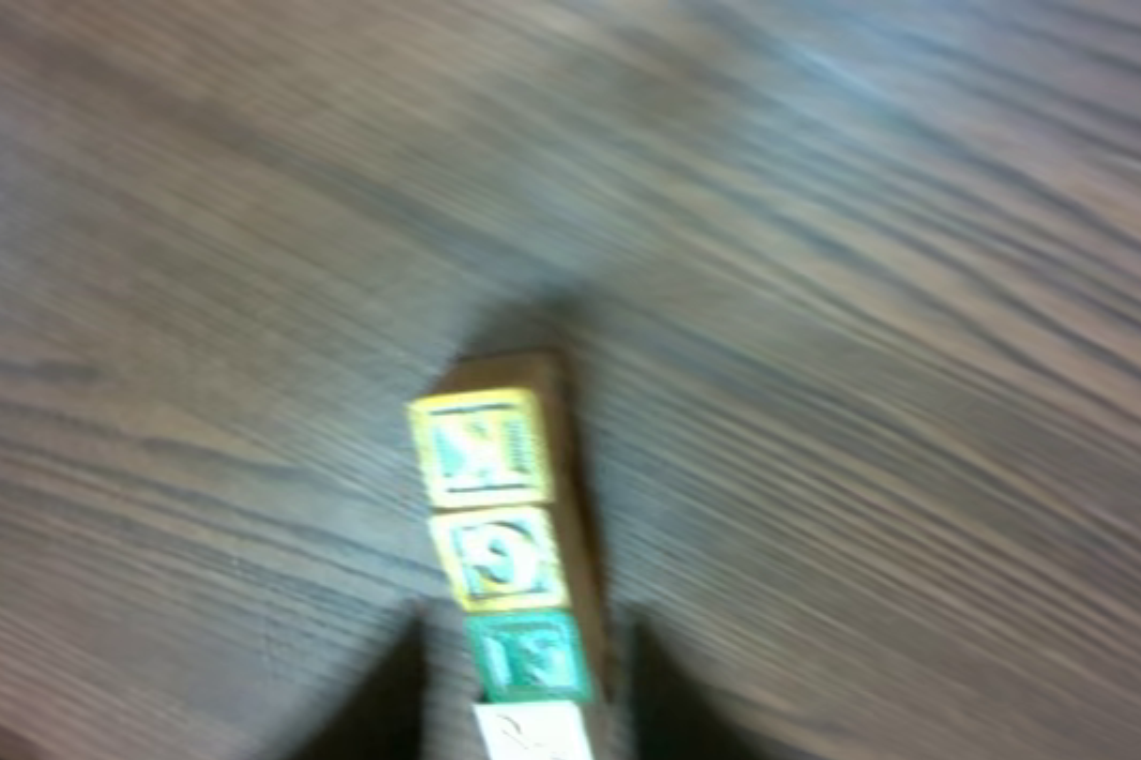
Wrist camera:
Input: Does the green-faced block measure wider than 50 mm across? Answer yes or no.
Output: No.
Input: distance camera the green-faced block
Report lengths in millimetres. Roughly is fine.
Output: Around 181 mm.
